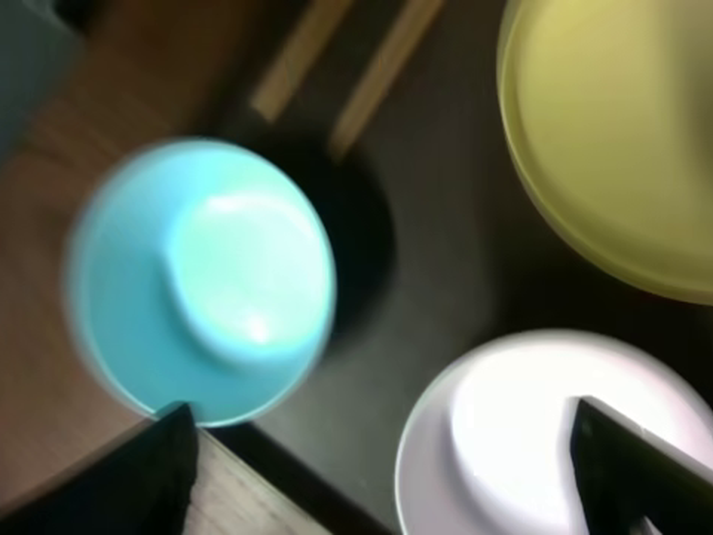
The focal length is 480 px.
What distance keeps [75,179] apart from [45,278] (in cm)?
5.9

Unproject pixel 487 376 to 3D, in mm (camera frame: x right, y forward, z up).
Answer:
(57, 207, -47)

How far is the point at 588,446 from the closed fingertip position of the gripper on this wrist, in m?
0.039

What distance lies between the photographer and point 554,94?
221 mm

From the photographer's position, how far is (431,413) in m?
0.209

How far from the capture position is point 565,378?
20.7 cm

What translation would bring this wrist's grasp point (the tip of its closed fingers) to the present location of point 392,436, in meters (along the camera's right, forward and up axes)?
(0.015, 0.141, -0.048)

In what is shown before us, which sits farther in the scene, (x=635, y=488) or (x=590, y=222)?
(x=590, y=222)

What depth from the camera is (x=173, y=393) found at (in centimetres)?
21.9

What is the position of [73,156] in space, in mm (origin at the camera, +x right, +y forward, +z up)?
(-160, 277, 63)

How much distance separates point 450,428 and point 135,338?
154 mm

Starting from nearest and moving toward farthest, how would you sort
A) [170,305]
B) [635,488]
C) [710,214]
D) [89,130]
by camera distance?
[635,488], [710,214], [170,305], [89,130]

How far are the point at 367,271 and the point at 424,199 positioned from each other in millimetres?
45

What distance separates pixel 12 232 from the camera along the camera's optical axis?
285 millimetres

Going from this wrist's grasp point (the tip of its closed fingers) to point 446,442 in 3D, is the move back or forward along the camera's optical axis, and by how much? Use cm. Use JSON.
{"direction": "forward", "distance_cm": 12.3}

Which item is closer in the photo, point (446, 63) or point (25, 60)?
point (446, 63)

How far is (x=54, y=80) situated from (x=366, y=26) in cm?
18.2

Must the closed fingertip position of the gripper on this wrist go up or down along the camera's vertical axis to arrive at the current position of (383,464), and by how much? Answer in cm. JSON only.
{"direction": "down", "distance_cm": 6.2}

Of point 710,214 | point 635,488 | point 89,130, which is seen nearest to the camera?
point 635,488

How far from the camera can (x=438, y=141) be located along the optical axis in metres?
0.233

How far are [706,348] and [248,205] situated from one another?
22.3cm

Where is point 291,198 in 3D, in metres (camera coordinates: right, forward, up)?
(-0.027, 0.206, 0.029)

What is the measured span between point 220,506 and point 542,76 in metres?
0.269

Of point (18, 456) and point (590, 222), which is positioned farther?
point (18, 456)

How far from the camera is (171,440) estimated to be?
83 millimetres

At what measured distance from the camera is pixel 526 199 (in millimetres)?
224

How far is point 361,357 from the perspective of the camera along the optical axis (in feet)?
0.785
